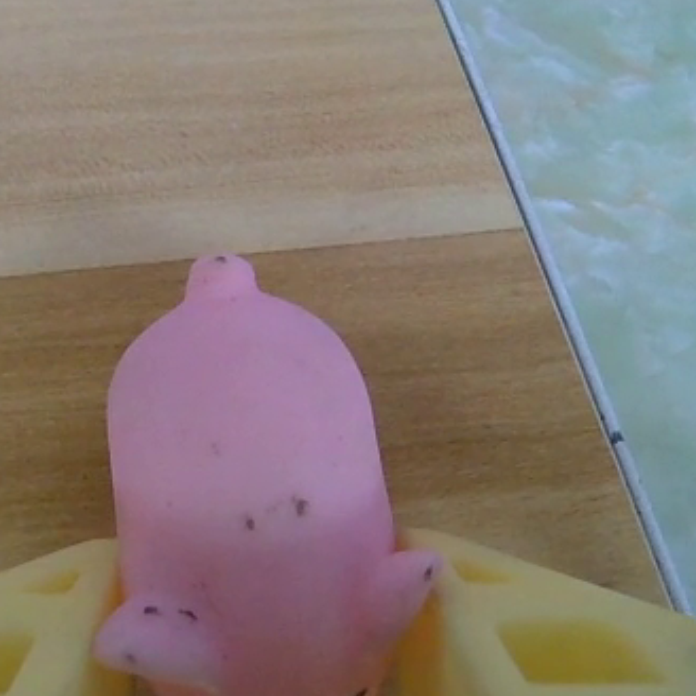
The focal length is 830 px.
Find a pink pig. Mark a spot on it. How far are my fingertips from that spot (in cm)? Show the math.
Where the fingertips would meet: pixel (265, 575), depth: about 9.3 cm
Pink pig: pixel (270, 588), depth: about 7.4 cm
Forward = object depth - fingertip depth = 7.4 - 9.3 = -1.9 cm
Right of the fingertips: about 0.0 cm
Down from the fingertips: about -0.6 cm
Straight-line distance = sqrt(forward^2 + right^2 + down^2) = sqrt((-1.9)^2 + 0.0^2 + (-0.6)^2) = 2.0 cm
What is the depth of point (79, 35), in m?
0.160
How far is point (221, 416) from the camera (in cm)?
8.0
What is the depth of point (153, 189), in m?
0.141
